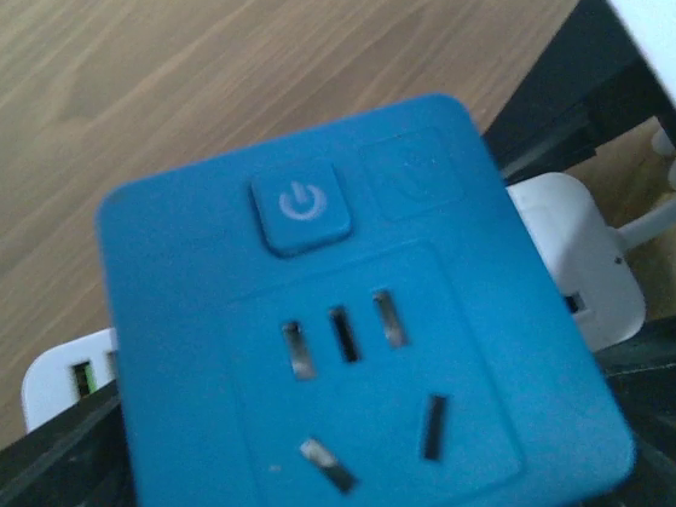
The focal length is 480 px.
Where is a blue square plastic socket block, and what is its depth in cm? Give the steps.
Pixel: (347, 333)
Edge pixels: (124, 404), (552, 284)
Size in the image = √((552 − 124)² + (404 − 284)²) = 445 px
Real size ≈ 5.8 cm
Depth = focal length × real size / size in the image = 480 × 5.8 / 445 = 6.3 cm
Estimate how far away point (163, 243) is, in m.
0.064
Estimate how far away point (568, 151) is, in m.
0.127
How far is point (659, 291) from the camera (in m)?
0.156
